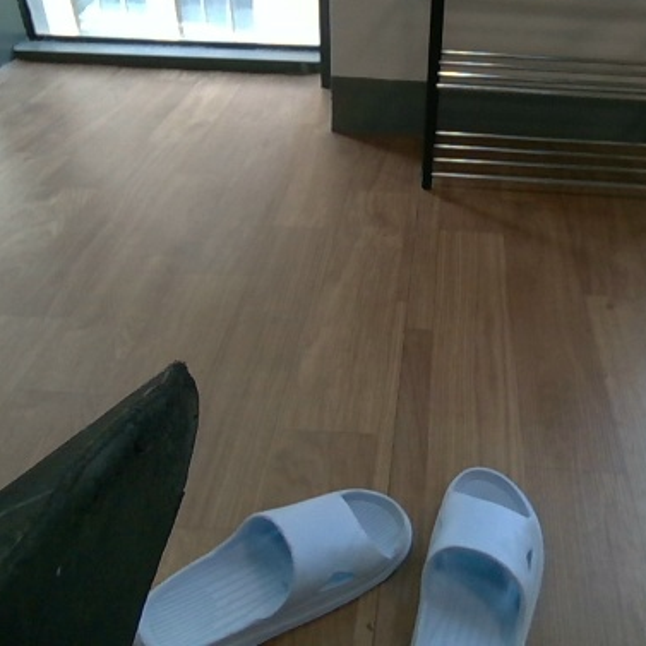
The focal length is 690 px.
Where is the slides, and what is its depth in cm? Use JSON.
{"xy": [482, 566], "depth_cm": 60.9}
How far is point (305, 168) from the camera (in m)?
1.33
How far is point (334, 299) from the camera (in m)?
0.95
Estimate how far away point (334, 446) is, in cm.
73.5
